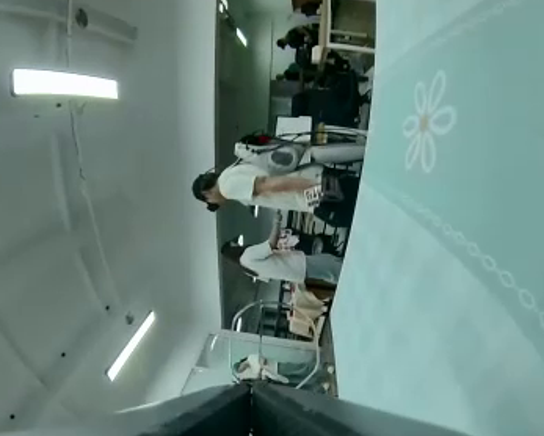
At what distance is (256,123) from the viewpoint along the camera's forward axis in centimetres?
673.9

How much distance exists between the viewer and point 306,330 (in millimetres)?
2899

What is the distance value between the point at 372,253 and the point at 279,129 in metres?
2.281

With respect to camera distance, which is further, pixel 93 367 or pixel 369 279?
pixel 93 367

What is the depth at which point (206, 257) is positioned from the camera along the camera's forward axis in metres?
3.926

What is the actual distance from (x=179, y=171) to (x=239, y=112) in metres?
3.932

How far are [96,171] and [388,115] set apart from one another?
11.865ft

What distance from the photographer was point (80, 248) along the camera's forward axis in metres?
2.690

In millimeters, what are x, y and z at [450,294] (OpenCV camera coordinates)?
(197, 73, 220)

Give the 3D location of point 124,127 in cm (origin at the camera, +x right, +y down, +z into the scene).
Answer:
(-221.5, -148.7, 329.8)

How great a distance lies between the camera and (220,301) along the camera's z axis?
165.89 inches

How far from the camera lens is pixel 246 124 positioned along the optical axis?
22.248ft

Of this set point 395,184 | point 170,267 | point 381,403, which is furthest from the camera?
point 170,267

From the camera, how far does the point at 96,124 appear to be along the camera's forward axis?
277.6 cm

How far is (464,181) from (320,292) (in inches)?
129.51

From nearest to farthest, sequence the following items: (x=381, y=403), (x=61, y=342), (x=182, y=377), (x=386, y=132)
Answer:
(x=381, y=403) → (x=386, y=132) → (x=61, y=342) → (x=182, y=377)

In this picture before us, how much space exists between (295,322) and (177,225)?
7.971 ft

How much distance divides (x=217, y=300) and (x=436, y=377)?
4398mm

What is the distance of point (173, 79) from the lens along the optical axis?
3103 millimetres

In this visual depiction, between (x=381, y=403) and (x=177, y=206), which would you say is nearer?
(x=381, y=403)

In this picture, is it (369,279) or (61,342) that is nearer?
(369,279)

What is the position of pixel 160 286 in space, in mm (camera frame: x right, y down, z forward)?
(-2176, 1273, 4186)

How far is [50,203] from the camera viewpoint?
2.256m
